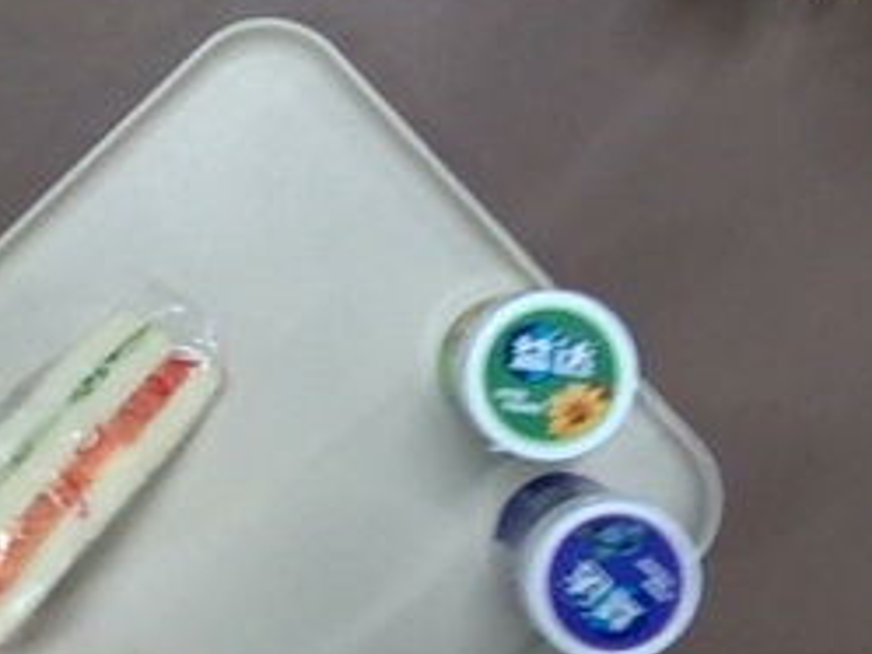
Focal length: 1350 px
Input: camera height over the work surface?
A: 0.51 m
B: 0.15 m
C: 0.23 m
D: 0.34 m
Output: A
